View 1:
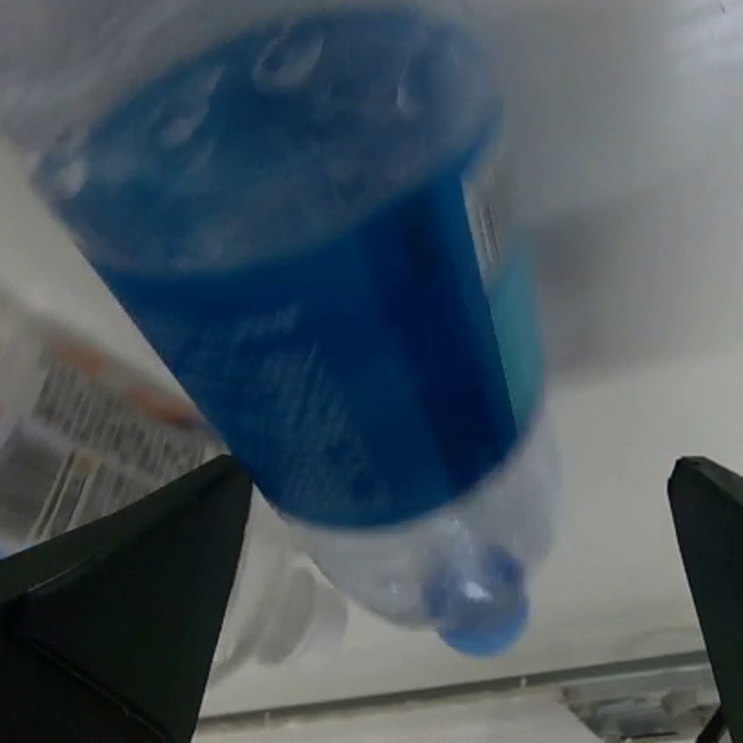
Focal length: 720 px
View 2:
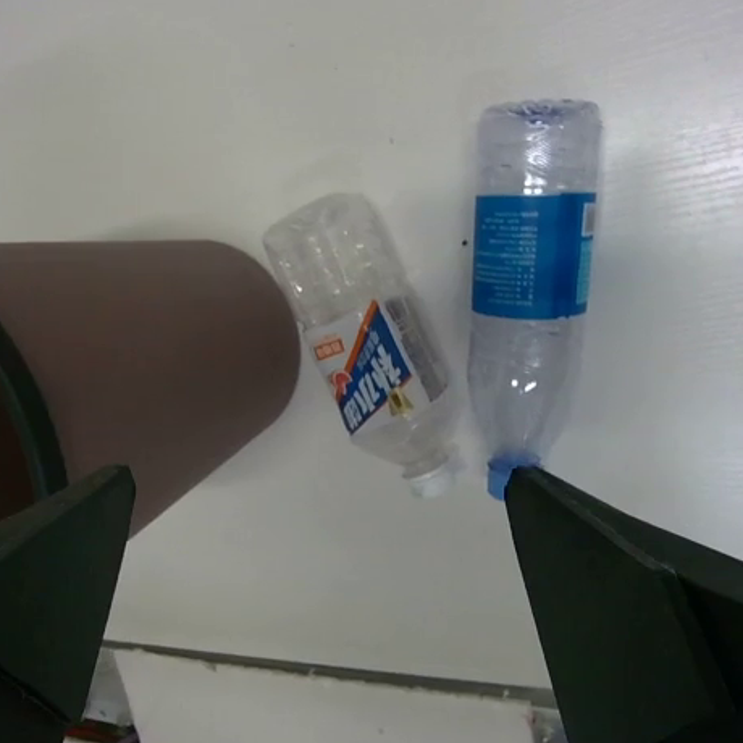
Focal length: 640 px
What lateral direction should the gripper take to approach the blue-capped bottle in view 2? right
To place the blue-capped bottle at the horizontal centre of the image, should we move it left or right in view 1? right
